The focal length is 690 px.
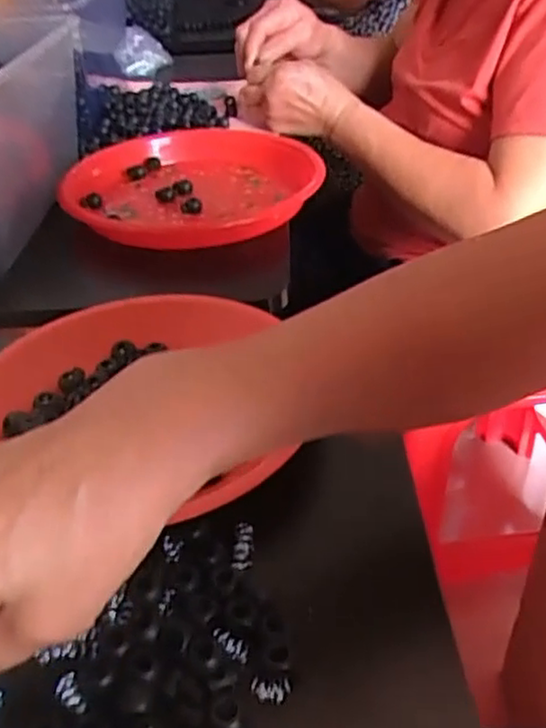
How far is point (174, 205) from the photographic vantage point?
650 mm

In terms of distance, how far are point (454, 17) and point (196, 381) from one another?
2.464 ft

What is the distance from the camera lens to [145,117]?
0.834 meters

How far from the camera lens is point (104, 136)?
0.824 metres

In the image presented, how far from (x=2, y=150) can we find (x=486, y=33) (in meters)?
0.526

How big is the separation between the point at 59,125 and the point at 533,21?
1.606ft

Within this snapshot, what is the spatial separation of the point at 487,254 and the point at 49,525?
0.657 feet

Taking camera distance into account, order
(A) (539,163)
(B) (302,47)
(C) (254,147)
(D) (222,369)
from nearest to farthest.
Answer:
(D) (222,369)
(A) (539,163)
(C) (254,147)
(B) (302,47)

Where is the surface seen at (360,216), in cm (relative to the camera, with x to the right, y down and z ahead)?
(11.1, -18.6, 87.5)

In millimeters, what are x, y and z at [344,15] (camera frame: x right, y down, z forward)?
(148, -723, 1448)

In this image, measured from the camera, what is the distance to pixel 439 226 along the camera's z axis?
2.382 ft

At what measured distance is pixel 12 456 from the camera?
23.5 centimetres

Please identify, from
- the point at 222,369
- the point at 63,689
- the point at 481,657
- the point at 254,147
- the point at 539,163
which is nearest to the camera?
the point at 222,369

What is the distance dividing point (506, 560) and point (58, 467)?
97.4 centimetres

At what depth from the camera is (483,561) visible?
1.054 meters

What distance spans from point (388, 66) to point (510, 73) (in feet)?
1.052

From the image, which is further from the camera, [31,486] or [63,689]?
[63,689]

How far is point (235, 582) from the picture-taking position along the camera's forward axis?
0.295 m

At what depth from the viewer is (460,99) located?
715 millimetres

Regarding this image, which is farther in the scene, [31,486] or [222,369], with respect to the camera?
[222,369]

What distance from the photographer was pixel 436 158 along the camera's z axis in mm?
722

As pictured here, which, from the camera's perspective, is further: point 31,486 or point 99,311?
point 99,311

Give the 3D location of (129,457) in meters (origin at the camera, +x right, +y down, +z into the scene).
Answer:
(-0.046, 0.030, 0.223)
